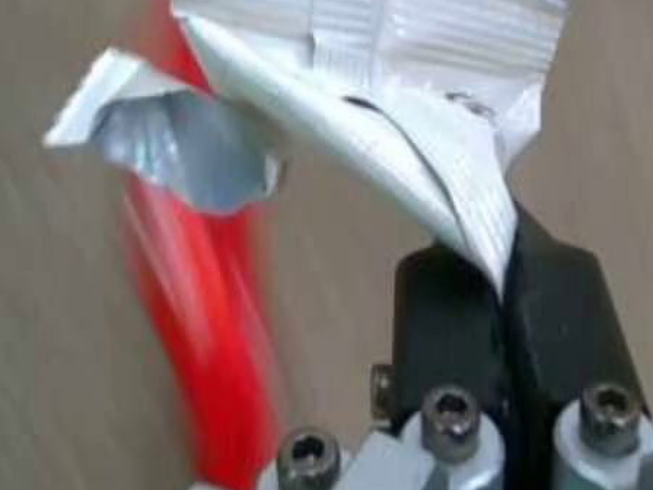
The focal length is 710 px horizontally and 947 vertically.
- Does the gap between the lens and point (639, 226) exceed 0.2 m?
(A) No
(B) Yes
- B
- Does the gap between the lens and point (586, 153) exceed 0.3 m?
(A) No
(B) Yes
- B
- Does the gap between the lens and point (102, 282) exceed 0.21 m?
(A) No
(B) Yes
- B
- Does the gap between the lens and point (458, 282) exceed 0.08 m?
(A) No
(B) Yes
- B
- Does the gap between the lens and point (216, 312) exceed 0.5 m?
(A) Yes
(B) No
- B
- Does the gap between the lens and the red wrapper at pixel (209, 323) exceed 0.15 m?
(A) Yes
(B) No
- A
